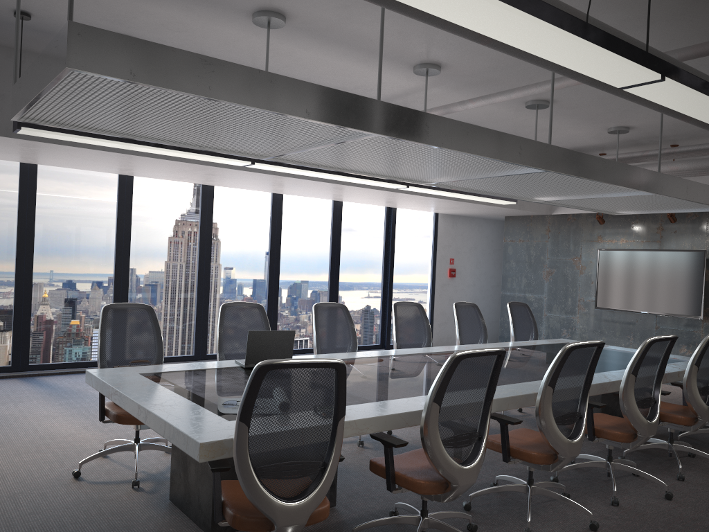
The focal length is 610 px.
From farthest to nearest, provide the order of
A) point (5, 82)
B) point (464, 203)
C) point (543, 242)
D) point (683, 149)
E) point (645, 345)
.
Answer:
1. point (543, 242)
2. point (464, 203)
3. point (683, 149)
4. point (5, 82)
5. point (645, 345)

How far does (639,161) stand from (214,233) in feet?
19.6

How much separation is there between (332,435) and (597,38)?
78.1 inches

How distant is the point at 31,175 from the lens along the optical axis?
7405 millimetres

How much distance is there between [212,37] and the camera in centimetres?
505

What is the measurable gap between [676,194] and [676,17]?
193 centimetres

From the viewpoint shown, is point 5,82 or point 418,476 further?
point 5,82

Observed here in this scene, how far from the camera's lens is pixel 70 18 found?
2.50 meters

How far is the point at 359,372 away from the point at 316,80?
3.08 metres

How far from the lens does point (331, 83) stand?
6189 millimetres

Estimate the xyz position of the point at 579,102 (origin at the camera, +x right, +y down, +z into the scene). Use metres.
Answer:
(2.37, -1.72, 6.47)

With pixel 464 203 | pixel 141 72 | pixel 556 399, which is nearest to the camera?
pixel 141 72

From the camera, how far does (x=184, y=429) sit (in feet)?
9.32

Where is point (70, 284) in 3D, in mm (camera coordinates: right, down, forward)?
(-3572, 231, 7735)

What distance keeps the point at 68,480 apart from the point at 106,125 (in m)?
2.38

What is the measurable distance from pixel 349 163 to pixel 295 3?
3.90 ft

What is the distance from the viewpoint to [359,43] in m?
5.03

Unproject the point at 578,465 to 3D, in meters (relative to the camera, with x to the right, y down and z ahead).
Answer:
(1.65, 1.48, 4.53)

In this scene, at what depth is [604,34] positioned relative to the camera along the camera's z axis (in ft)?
8.13

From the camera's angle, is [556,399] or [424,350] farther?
[424,350]

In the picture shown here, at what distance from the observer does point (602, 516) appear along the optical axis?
3.96 meters

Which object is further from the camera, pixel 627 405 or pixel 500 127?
pixel 500 127

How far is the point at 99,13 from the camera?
15.2 feet
